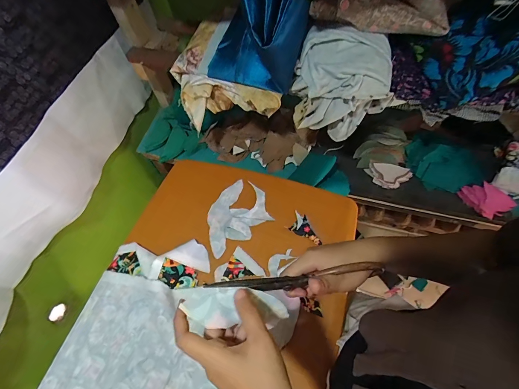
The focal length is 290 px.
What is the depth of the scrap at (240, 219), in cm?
65.6
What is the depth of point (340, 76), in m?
0.525
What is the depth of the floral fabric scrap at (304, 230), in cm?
62.3
